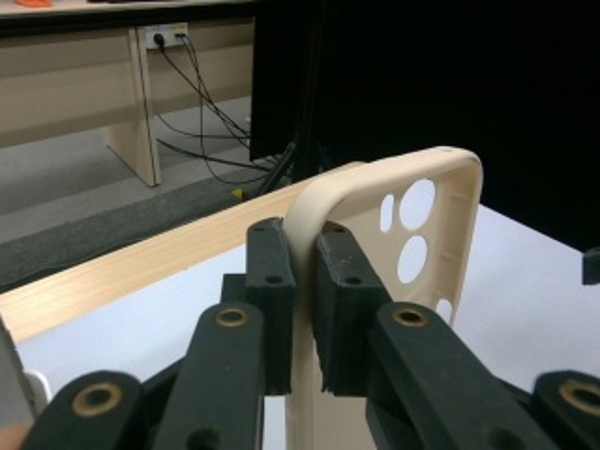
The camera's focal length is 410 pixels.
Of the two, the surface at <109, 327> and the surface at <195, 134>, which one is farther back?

The surface at <195, 134>

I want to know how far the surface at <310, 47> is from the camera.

~1.38 metres

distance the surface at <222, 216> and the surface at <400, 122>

~0.87 metres

